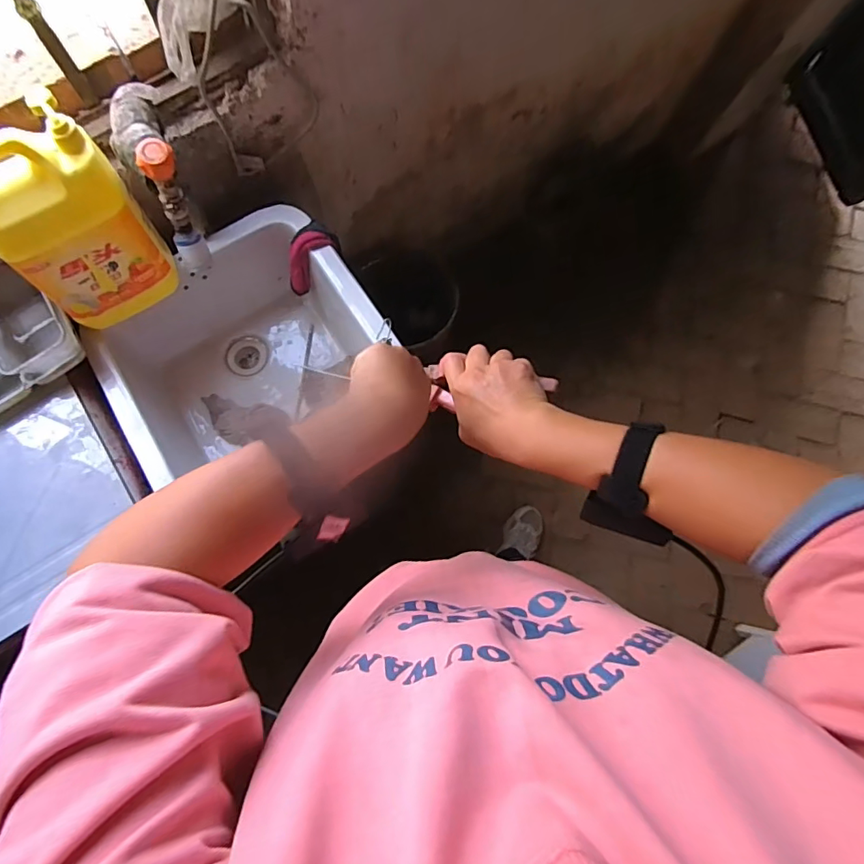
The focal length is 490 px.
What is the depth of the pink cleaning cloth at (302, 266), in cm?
89.3
